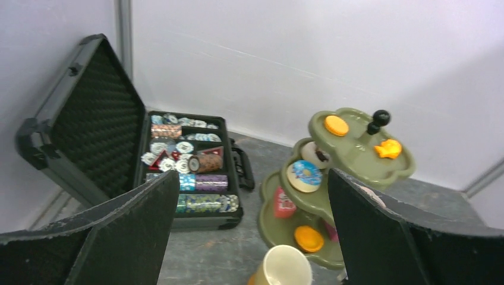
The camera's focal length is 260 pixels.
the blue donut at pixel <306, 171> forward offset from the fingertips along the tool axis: 20cm
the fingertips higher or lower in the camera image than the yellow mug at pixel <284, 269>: higher
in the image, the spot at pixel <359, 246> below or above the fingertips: below
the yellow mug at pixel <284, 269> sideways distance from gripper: right: 5cm
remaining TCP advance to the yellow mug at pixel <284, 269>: 3cm
